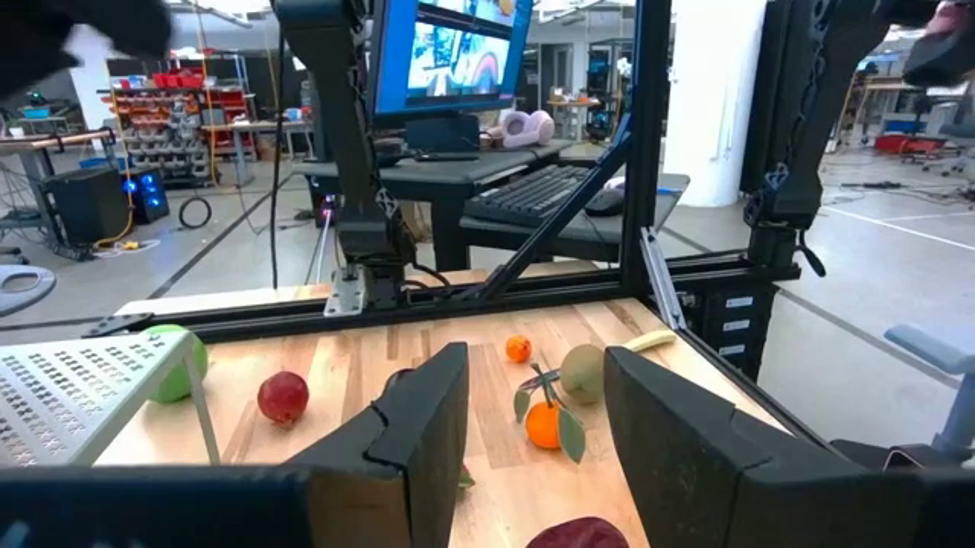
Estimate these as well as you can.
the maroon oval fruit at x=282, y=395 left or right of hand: Left
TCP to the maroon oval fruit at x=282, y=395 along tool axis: 30.6 cm
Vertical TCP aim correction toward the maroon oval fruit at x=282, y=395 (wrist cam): Down
